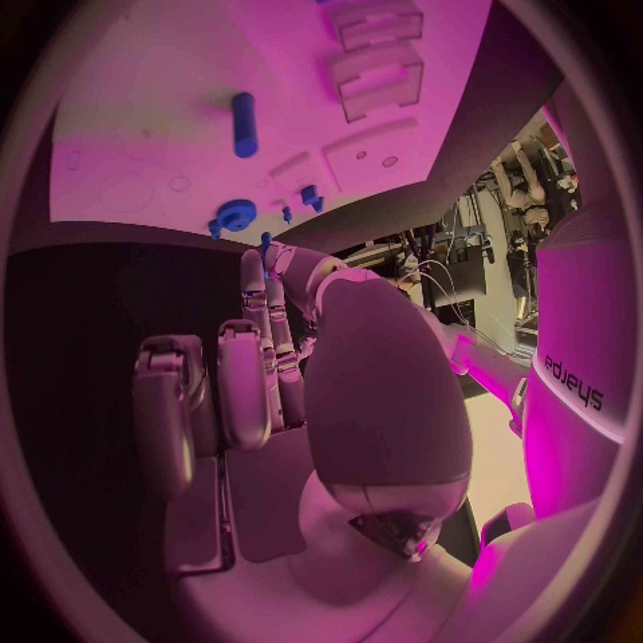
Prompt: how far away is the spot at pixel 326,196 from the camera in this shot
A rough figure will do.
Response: From the lens, the spot at pixel 326,196 is about 0.27 meters away.

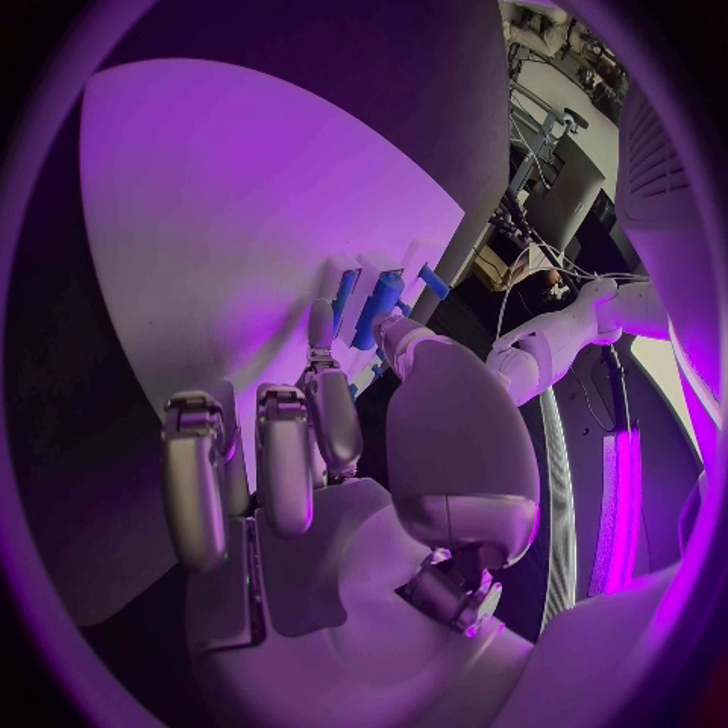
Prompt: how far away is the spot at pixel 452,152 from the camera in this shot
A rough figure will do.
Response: From the lens, the spot at pixel 452,152 is about 0.14 meters away.

